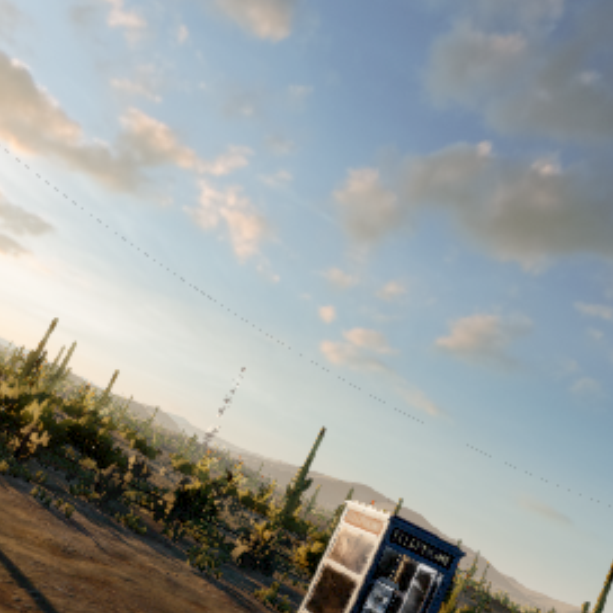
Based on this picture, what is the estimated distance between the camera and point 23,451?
20.9 metres

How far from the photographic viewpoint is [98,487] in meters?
20.8

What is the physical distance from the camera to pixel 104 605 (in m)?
9.62

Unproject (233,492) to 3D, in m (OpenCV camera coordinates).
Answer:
(-7.99, 21.06, 76.88)

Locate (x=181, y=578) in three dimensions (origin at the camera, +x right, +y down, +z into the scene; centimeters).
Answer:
(-267, 594, 1482)

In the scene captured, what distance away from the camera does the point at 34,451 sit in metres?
21.0

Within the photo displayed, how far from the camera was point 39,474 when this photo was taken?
18.9 meters

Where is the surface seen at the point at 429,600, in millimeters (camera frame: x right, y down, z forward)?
(1298, 3165, 7257)

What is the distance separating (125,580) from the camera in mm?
11893

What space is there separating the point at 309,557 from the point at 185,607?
58.7 feet

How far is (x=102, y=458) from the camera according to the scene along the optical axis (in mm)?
30551

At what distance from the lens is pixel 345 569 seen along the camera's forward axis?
23.9ft

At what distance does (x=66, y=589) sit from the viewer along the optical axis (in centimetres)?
945
